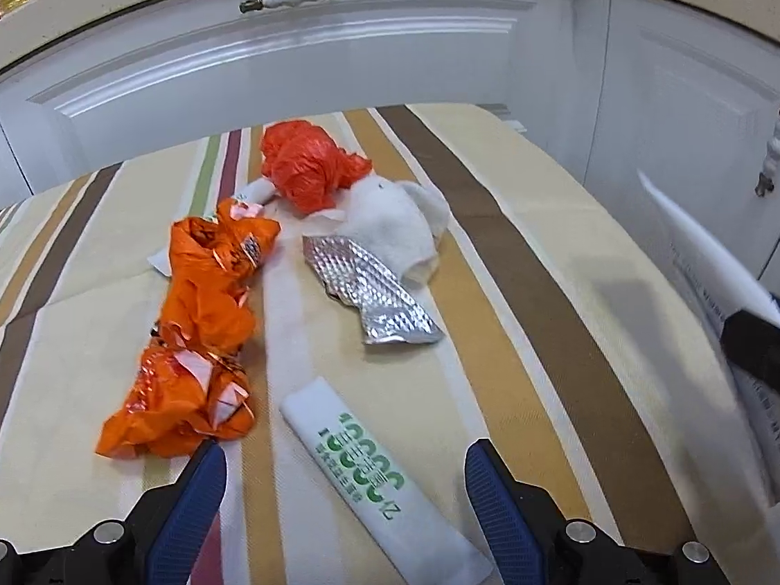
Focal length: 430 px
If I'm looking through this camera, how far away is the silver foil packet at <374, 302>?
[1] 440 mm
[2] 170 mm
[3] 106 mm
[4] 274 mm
2
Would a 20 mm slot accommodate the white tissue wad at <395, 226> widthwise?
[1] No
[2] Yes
1
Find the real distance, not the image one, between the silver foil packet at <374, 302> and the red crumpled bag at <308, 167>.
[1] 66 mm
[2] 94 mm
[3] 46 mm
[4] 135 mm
2
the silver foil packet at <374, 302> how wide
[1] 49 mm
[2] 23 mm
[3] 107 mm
2
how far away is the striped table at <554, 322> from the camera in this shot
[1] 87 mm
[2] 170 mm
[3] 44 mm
2
